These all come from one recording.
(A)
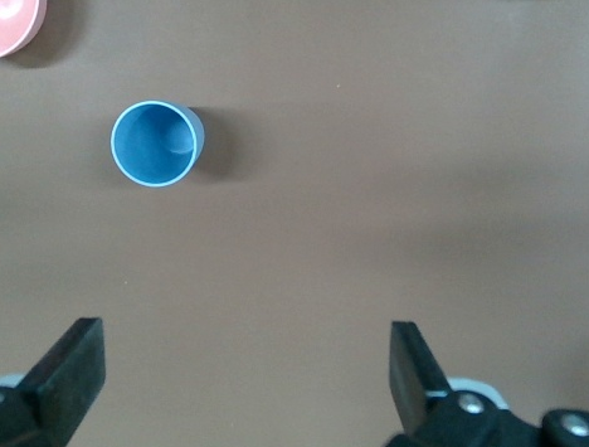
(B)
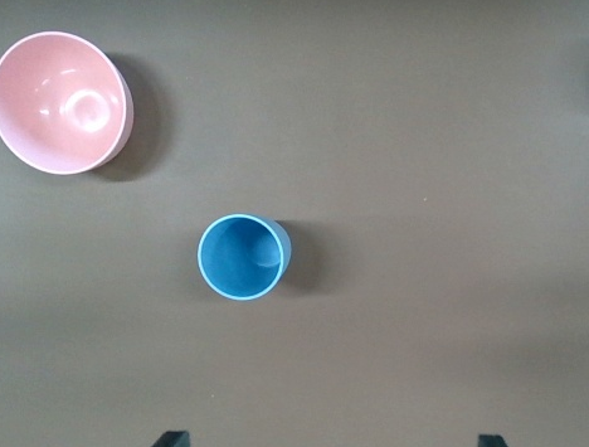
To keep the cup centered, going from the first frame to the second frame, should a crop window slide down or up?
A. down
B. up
A. down
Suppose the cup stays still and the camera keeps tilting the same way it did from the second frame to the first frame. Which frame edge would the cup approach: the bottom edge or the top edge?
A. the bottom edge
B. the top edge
B. the top edge
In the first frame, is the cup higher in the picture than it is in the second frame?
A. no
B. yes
B. yes
